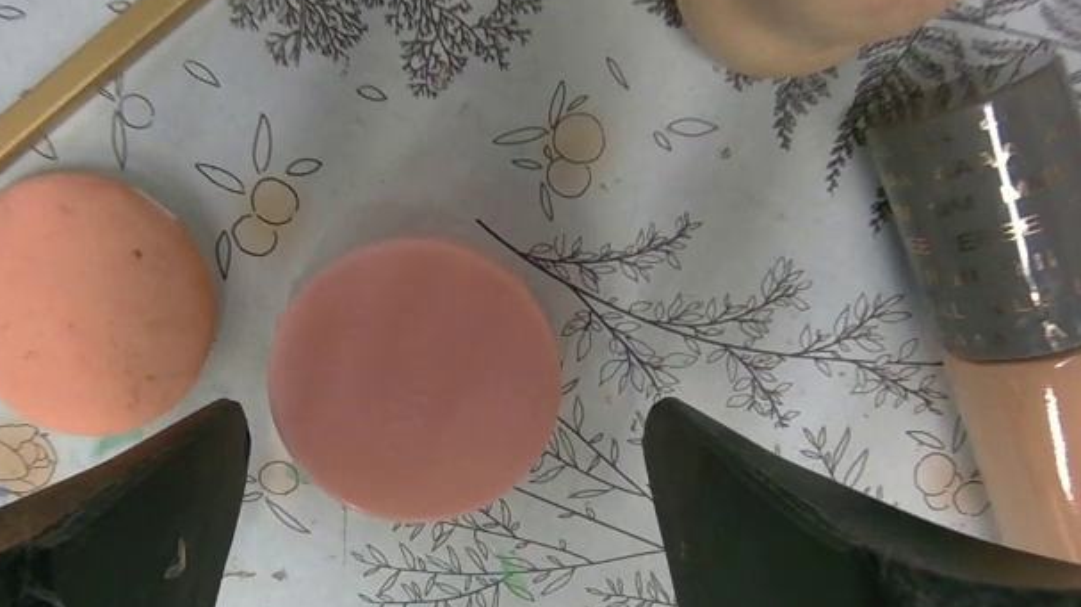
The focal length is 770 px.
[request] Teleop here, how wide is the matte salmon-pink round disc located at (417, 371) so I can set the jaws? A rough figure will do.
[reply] roughly 5 cm
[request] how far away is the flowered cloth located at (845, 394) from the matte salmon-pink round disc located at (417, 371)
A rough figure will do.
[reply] roughly 9 cm
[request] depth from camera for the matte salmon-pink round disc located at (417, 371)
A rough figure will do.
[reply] roughly 14 cm
